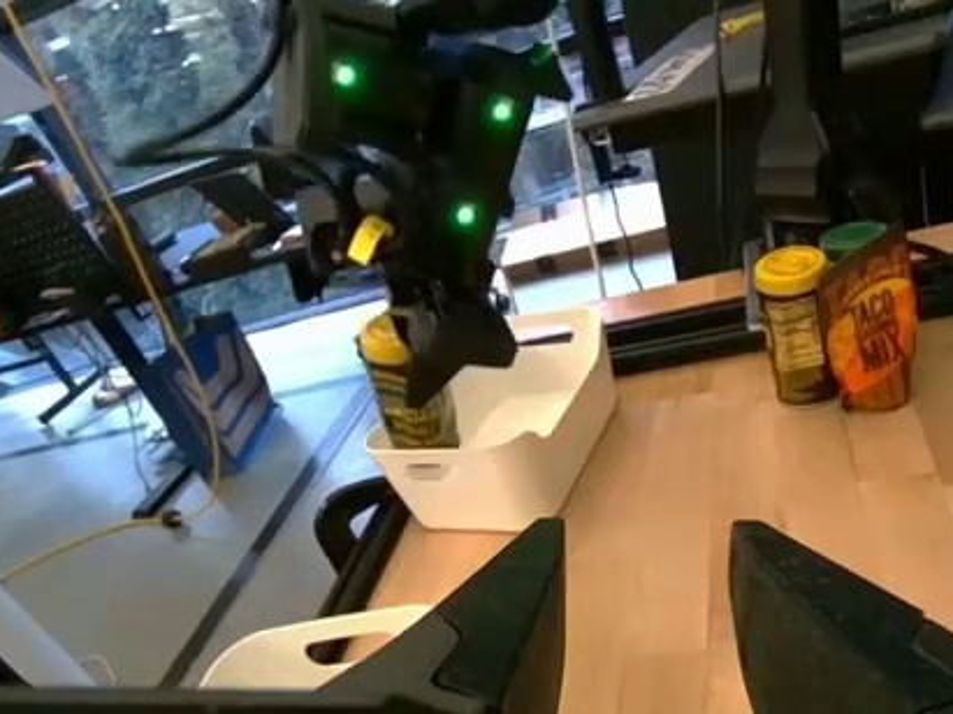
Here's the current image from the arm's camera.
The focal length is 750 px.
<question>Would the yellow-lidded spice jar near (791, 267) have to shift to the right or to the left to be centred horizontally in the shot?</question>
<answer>left</answer>
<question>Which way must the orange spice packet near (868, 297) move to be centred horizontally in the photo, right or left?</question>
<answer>left</answer>
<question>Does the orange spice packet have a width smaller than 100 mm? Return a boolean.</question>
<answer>True</answer>
